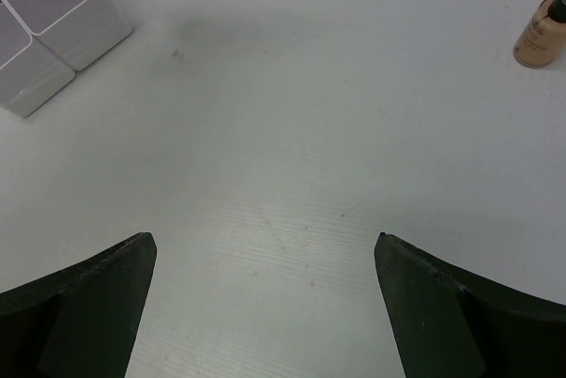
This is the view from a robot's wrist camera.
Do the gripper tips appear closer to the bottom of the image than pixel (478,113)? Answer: yes
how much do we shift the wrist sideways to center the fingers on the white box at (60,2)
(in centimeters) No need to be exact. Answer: 24 to the left
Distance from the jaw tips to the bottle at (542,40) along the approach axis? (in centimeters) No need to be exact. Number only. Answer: 22
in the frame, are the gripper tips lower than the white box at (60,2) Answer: yes
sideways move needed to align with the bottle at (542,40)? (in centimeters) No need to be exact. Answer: 24 to the right
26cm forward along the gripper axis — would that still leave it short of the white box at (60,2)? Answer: yes
